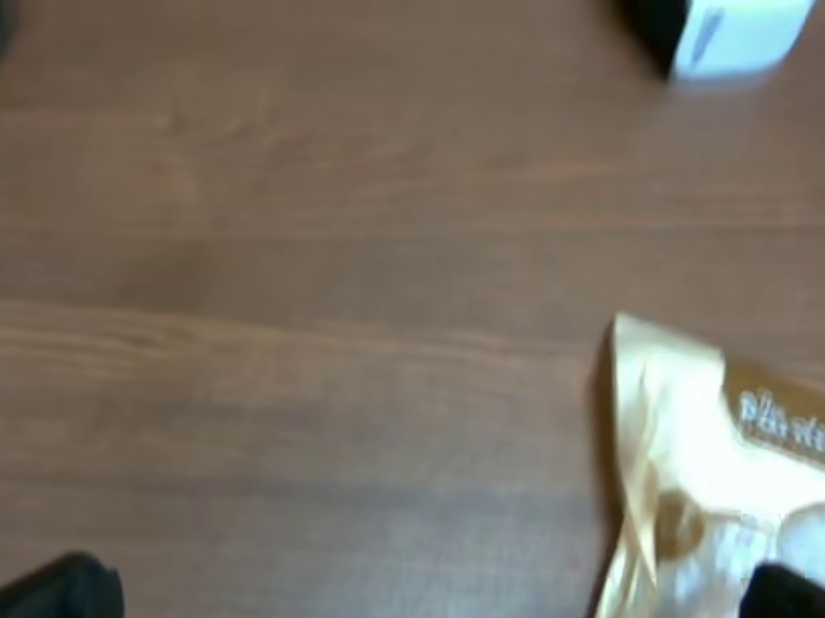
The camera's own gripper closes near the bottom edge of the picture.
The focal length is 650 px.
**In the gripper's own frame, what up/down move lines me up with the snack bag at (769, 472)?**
Down: 2.6 inches.

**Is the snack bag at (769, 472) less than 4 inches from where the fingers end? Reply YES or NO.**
NO.

